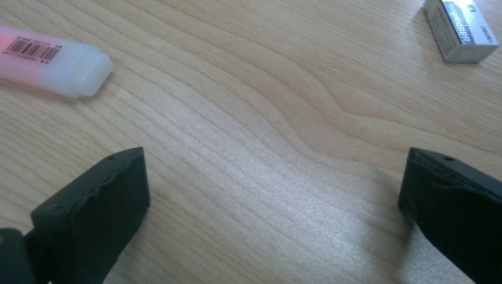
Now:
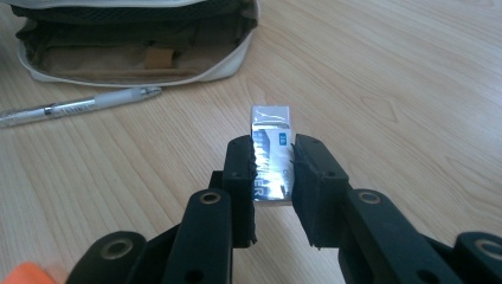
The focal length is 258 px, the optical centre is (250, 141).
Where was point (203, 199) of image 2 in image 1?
on the gripper
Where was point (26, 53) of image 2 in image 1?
out of view
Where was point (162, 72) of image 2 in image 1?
out of view
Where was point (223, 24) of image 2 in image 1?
out of view
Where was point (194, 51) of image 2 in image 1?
out of view
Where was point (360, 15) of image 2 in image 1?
out of view
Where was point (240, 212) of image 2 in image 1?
on the gripper
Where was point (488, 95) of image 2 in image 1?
out of view
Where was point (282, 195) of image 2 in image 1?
moved
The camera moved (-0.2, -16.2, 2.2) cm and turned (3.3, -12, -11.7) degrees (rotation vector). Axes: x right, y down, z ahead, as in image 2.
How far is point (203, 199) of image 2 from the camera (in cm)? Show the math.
Same point in image 1: it moves with the camera, so can't triangulate
Estimated depth ≈ 6.7 cm
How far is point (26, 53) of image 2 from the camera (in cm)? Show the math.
Same point in image 1: out of view, so can't triangulate
Estimated depth ≈ 23.4 cm
